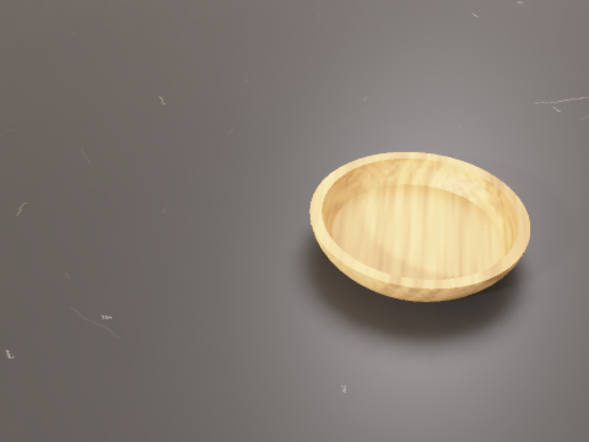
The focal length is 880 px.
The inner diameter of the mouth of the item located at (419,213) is 58 millimetres.
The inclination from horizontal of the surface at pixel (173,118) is 0 deg.
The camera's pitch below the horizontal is 39 deg.
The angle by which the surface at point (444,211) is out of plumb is 90 deg.
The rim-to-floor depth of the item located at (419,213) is 8 millimetres.
